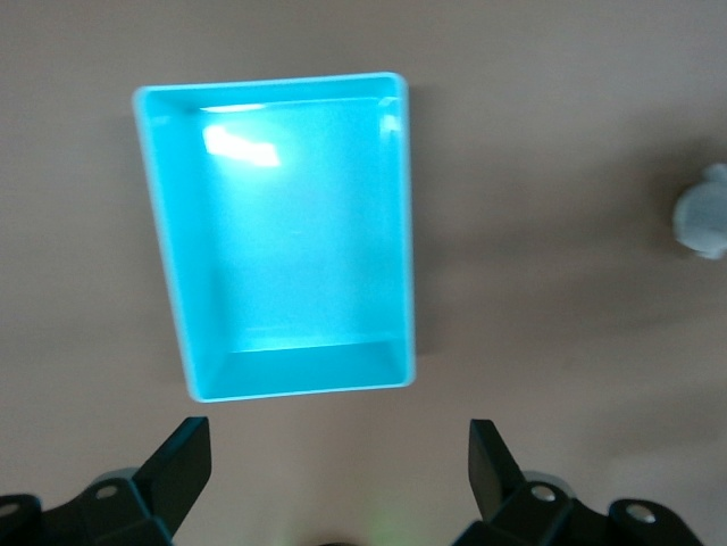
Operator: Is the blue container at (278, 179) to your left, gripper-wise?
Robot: Yes
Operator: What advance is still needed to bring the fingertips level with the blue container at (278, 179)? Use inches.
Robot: Approx. 14.4 inches
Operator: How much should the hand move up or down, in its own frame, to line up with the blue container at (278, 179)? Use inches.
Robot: 5.8 inches up
